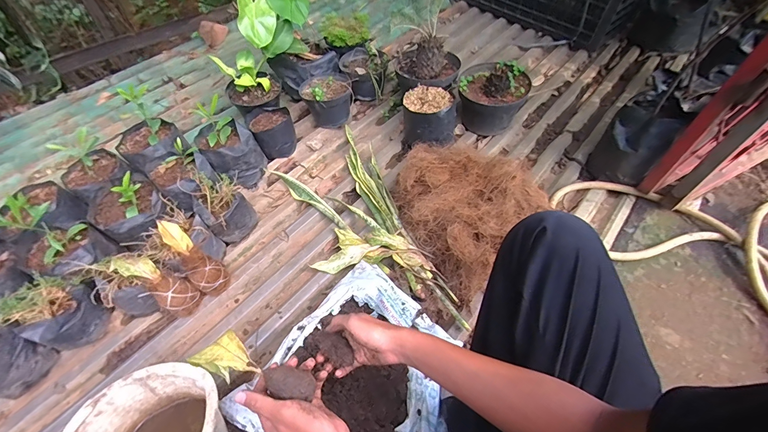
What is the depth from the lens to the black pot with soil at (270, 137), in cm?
108.3
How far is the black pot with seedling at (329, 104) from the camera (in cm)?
115.5
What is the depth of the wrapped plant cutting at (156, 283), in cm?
75.7
